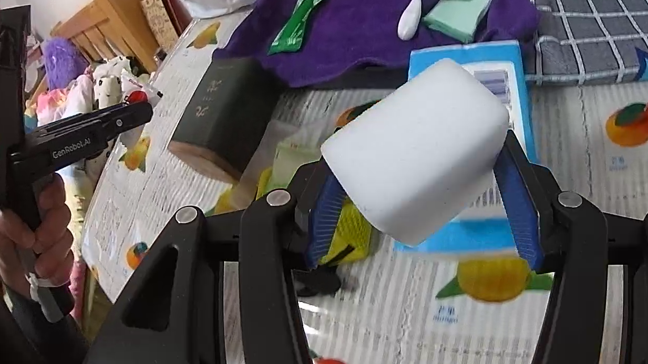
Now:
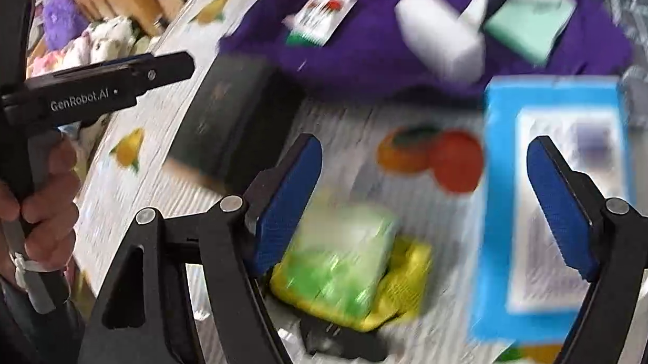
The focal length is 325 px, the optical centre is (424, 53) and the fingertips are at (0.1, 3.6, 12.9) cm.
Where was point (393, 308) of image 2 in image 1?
[345, 242]
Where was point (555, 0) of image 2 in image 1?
out of view
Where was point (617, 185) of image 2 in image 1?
[514, 119]
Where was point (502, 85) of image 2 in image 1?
[419, 52]
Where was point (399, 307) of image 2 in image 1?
[350, 241]
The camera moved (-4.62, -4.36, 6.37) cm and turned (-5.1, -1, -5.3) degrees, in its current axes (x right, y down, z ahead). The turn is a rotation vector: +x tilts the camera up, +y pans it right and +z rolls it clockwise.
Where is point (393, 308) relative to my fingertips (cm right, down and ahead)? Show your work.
Same point in image 1: (345, 242)
Lens distortion: too large to triangulate
Depth by eye ≈ 15.2 cm
Right of the camera ≈ -1.9 cm
Down from the camera ≈ 15.5 cm
From the fingertips = (right, down, depth) − fingertips = (-1.9, 15.5, 15.2) − (0.1, 3.6, 12.9) = (-2.0, 11.9, 2.3) cm
Would the fingertips close on that exact spot? no
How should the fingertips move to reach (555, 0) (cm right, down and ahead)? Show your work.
Same point in image 1: out of view, so can't triangulate
Depth by eye ≈ 25.9 cm
Right of the camera ≈ 11.2 cm
Down from the camera ≈ -4.5 cm
From the fingertips = (right, down, depth) − fingertips = (11.2, -4.5, 25.9) − (0.1, 3.6, 12.9) = (11.1, -8.1, 13.0) cm
Would the fingertips close on that exact spot? no
